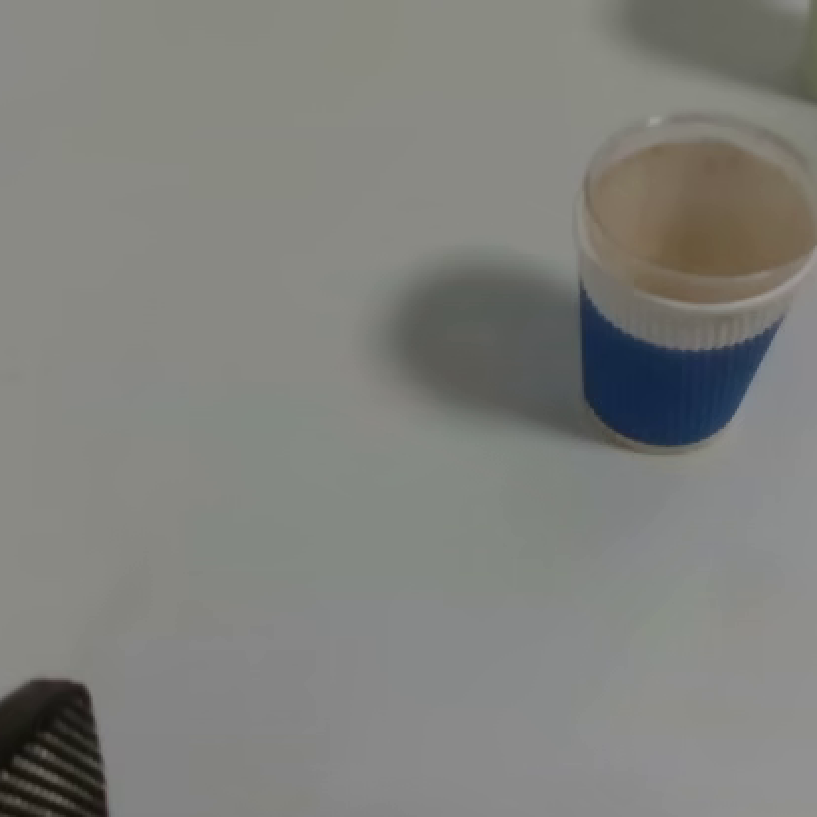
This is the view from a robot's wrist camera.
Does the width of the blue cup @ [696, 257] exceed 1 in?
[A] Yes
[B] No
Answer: A
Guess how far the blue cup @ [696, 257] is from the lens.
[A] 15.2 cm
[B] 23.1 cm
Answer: B
